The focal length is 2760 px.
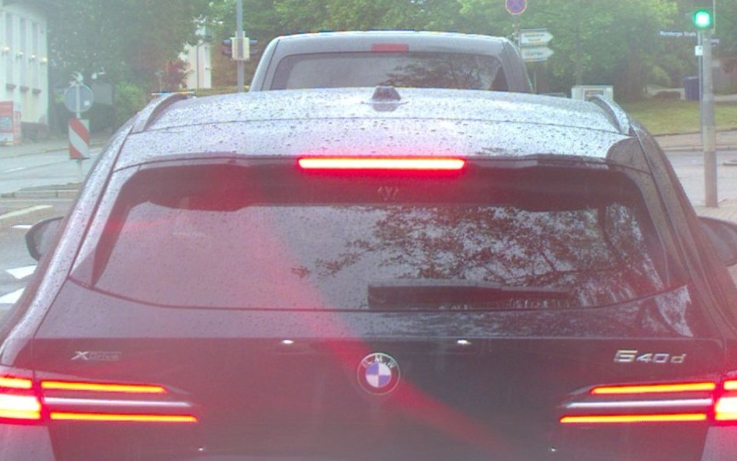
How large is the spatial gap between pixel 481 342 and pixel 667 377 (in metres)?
0.38

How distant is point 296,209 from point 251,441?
45cm

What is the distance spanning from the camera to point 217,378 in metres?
5.37

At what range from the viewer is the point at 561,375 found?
533cm

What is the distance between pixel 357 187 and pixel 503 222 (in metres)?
0.40

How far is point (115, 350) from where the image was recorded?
5333 millimetres

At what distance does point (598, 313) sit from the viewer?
5268 mm

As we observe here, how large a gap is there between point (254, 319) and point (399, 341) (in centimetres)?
28

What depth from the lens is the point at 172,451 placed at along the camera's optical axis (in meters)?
5.35

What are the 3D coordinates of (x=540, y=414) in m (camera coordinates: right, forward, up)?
(0.33, 5.32, -0.35)

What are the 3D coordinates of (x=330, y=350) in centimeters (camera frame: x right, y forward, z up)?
(-7, 529, -23)

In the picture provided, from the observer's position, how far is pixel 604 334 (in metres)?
5.34

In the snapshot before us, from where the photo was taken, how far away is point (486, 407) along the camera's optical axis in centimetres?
528

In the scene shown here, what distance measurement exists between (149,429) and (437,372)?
56 cm

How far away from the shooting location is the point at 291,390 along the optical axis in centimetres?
534

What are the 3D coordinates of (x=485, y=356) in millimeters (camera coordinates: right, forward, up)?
(224, 5297, -240)

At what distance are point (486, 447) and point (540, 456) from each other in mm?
110

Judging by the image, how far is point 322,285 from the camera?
5.26 metres
